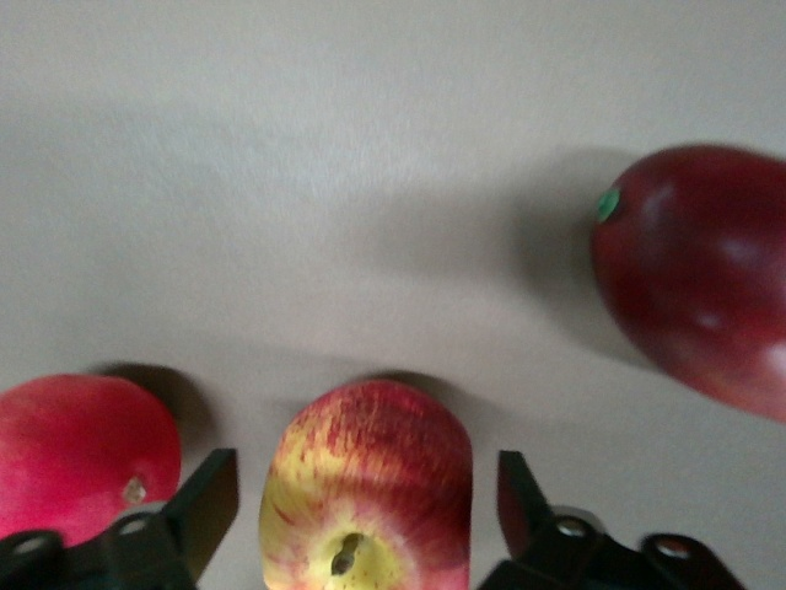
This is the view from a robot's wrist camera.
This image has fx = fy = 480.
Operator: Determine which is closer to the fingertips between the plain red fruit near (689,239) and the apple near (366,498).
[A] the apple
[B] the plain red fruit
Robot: A
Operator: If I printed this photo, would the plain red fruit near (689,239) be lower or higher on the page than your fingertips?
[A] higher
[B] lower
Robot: A
